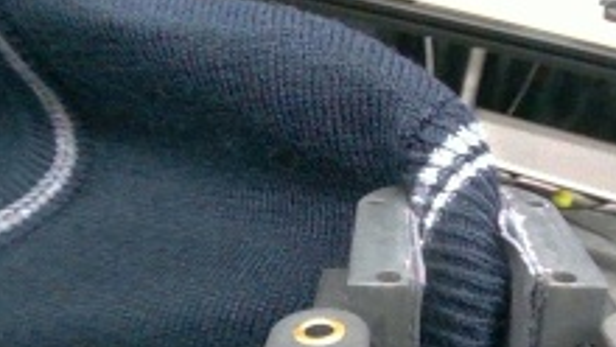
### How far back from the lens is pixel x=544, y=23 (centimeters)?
Roughly 98.4 centimeters.

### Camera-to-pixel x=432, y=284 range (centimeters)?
I'd estimate 8.8 centimeters.

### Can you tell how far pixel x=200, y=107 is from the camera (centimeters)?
Around 13.2 centimeters.

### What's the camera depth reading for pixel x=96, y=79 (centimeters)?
That's 15.7 centimeters.

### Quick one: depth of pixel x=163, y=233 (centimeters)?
Close to 15.1 centimeters.

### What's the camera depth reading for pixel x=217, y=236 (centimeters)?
Roughly 14.6 centimeters.

